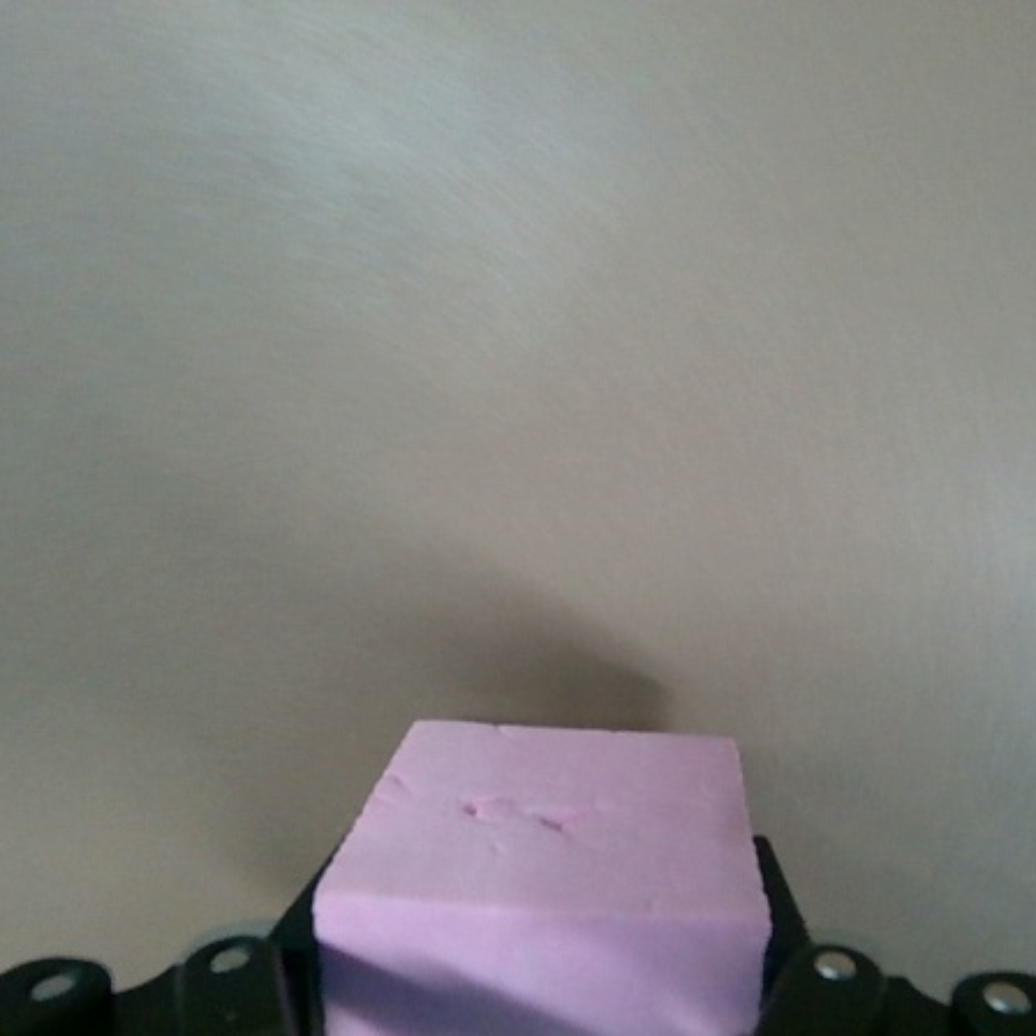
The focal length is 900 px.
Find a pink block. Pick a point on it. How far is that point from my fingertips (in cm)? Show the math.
Where the fingertips would meet: at (556, 903), depth ≈ 16.4 cm
Pink block: at (542, 919), depth ≈ 11.5 cm
Forward = object depth - fingertip depth = 11.5 - 16.4 = -4.9 cm
Right of the fingertips ≈ 0.1 cm
Down from the fingertips ≈ -1.7 cm
Total distance = √(forward² + right² + down²) = √((-4.9)² + 0.1² + (-1.7)²) = 5.2 cm
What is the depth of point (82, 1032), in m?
0.103
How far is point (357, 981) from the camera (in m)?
0.118
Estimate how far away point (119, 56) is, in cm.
17.8
